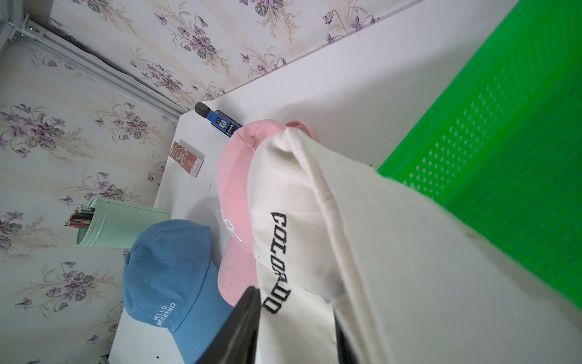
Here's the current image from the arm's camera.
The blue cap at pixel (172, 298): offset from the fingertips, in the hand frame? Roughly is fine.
left by 8 in / down by 9 in / forward by 6 in

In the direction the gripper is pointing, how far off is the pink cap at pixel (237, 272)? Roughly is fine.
6 in

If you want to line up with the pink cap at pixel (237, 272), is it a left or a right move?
left

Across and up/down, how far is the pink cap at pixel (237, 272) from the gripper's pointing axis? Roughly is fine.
left by 3 in / down by 7 in

